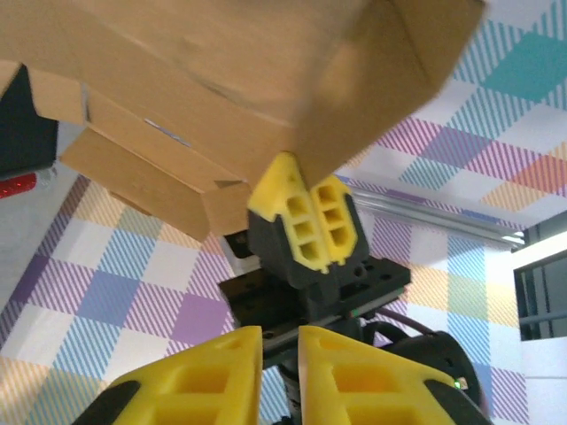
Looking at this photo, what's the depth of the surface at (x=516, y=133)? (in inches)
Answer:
21.3
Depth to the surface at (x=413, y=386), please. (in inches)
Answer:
2.4
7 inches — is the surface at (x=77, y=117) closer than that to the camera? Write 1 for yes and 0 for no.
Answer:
0
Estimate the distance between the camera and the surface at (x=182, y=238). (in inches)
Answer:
28.0
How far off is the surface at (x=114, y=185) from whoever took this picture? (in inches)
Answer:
11.2
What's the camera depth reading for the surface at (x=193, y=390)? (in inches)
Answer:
2.9
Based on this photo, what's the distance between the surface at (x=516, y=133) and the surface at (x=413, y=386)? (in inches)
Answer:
24.1
